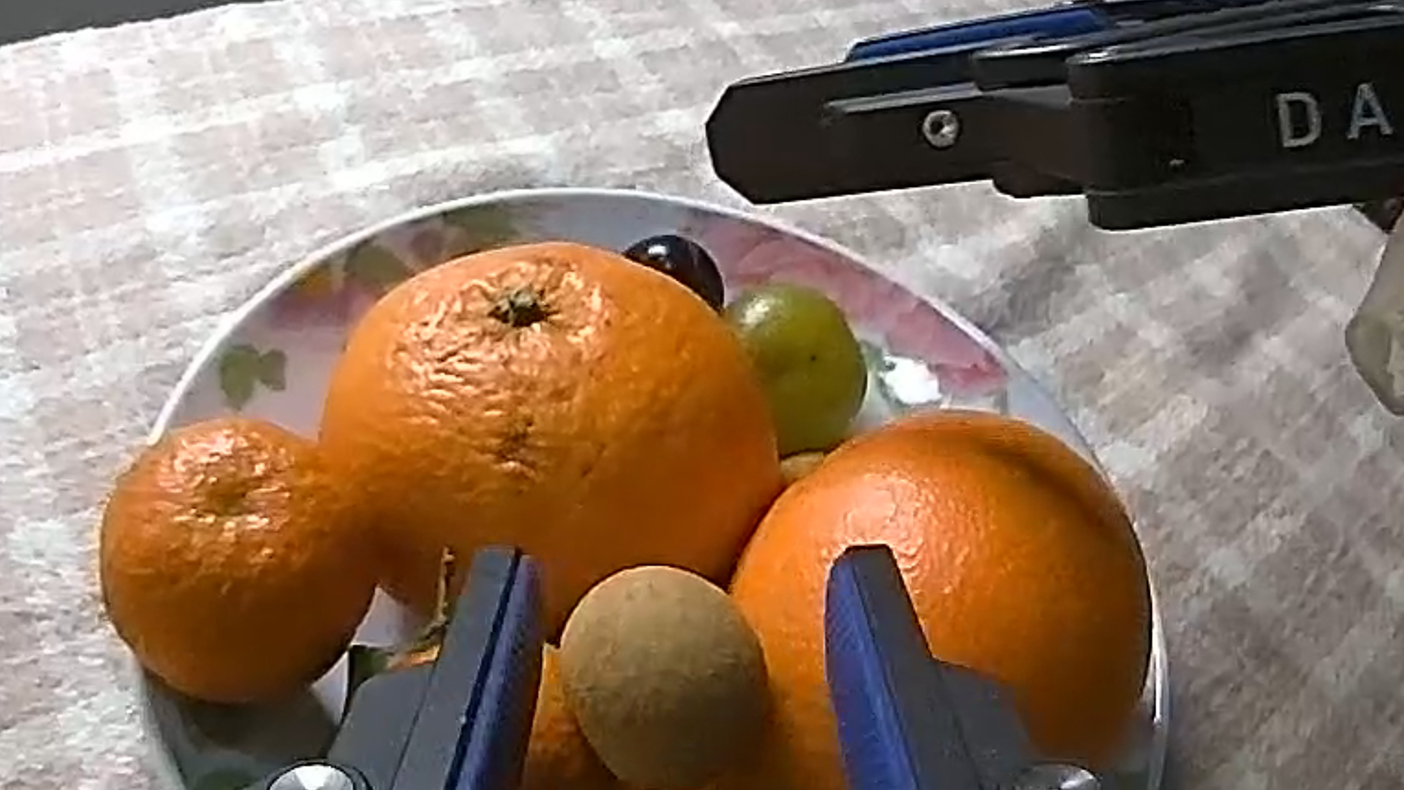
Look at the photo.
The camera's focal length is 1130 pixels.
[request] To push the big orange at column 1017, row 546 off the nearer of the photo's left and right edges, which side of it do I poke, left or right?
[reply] left
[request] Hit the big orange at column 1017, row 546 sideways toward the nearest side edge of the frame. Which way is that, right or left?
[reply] right
